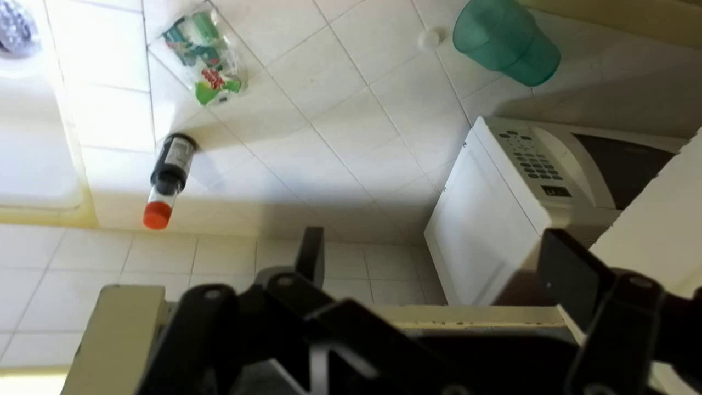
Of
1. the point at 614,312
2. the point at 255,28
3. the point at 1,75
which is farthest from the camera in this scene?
the point at 1,75

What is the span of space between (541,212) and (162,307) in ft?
1.402

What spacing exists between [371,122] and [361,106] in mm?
35

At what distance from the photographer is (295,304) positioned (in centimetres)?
10.5

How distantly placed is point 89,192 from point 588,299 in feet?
2.512

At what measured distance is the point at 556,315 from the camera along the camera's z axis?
444 millimetres

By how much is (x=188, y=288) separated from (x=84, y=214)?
0.766 ft

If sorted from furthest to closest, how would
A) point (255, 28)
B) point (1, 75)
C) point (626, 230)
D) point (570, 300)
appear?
point (1, 75)
point (255, 28)
point (626, 230)
point (570, 300)

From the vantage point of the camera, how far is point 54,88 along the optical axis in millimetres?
555

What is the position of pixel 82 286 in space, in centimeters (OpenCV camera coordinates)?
(-43.6, 14.0, 64.6)

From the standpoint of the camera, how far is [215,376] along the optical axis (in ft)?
0.280

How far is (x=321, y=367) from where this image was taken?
3.85 inches

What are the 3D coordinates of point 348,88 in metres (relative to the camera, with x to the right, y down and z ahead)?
(-0.008, -0.167, 0.608)

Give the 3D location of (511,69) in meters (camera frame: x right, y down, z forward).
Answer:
(0.212, -0.174, 0.541)

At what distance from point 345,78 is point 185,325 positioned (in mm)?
542

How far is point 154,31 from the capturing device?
51.8cm

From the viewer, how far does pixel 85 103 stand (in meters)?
0.572

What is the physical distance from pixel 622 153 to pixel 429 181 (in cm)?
31.1

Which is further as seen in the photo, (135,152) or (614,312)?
(135,152)

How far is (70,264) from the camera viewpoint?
668mm

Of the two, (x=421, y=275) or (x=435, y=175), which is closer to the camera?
(x=435, y=175)

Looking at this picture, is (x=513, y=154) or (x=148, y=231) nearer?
(x=513, y=154)

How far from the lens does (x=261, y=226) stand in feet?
2.589
